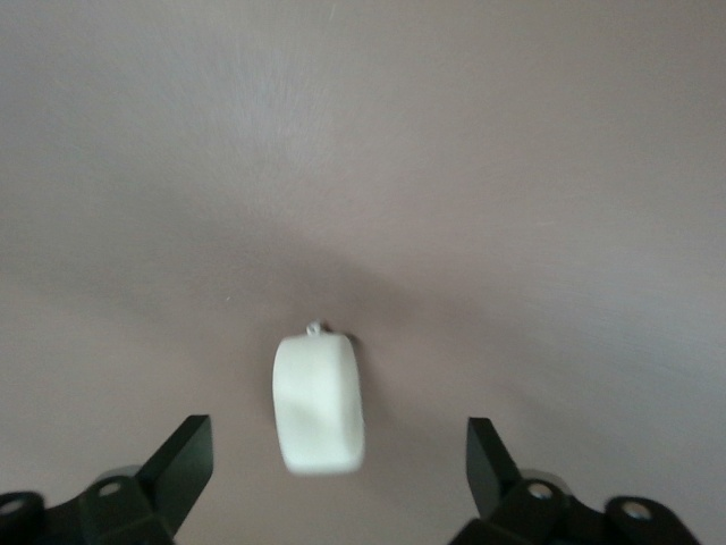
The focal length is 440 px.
how far in front of the tool tip is the bun seen at 319,403, along the approach
In centimeters, please. Roughly is fine.
Answer: 2
How big is the sideways gap from the hand to the bun seen at 319,403, and which way (centimeters)? Roughly is fine. Use signs: + is left.
Answer: 1
